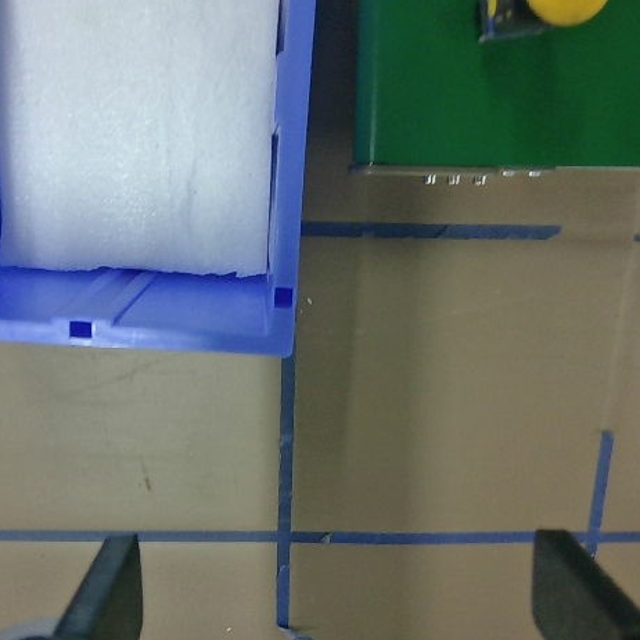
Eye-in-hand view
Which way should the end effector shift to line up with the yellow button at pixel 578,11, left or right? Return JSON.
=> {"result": "right"}
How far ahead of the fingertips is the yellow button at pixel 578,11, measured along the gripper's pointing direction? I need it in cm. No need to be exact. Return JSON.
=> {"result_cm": 15}
